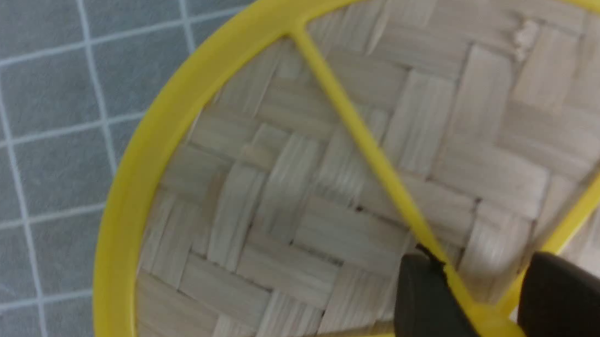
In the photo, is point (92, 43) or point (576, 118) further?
point (92, 43)

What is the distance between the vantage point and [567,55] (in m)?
0.137

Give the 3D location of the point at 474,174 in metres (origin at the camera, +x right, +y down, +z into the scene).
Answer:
(0.047, 0.002, 0.135)

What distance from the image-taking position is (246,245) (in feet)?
0.465

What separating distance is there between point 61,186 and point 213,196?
0.425ft

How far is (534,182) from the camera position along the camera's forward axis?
0.134 metres

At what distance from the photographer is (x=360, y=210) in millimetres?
138

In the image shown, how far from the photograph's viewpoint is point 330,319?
0.456 ft

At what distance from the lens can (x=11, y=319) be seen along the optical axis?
0.237 m

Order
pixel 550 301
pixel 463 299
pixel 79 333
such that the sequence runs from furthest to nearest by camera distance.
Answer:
1. pixel 79 333
2. pixel 463 299
3. pixel 550 301

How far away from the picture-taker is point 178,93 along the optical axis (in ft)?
0.476

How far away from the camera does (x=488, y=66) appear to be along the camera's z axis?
0.138 metres

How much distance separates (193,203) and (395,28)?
0.077 metres

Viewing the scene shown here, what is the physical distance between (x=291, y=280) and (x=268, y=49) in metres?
0.068

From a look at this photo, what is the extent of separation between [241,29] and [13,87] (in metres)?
0.154

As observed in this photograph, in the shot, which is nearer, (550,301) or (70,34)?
(550,301)

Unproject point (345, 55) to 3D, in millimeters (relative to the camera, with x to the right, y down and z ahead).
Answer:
(13, -32, 141)

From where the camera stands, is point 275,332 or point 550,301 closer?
point 550,301

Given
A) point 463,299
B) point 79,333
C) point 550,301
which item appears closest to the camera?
point 550,301

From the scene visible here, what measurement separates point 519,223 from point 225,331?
0.281 ft

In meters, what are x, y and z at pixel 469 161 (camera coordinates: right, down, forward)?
(0.046, -0.002, 0.135)

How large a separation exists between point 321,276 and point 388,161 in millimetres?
37

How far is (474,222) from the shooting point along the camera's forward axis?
0.133m
